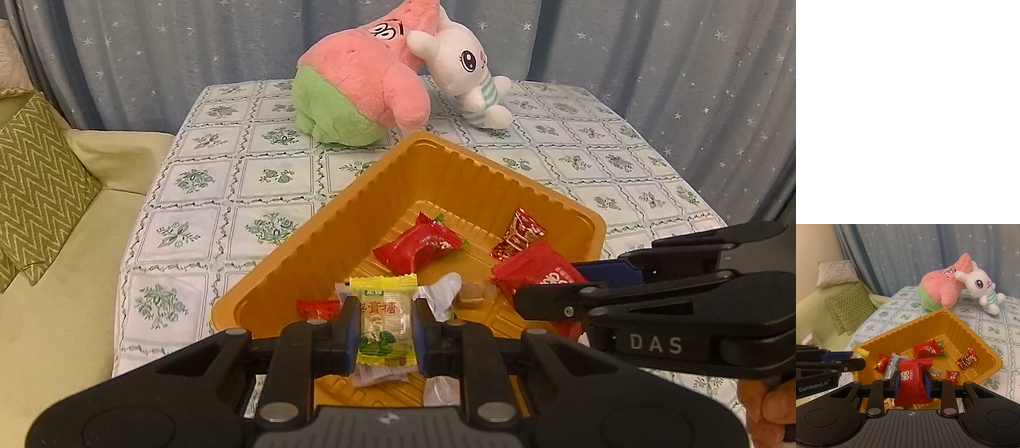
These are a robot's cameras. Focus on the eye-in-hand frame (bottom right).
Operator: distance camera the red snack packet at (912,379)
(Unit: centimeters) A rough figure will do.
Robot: Its depth is about 12 cm.
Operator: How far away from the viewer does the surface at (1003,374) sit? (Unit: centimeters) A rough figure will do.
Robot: 22 cm.
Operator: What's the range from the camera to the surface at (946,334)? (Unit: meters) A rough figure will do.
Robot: Around 0.34 m.
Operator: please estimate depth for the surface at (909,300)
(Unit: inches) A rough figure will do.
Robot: Roughly 22 in.
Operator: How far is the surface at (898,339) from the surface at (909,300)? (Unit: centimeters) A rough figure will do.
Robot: Somewhere around 28 cm.
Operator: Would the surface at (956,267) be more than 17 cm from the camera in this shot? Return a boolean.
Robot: true
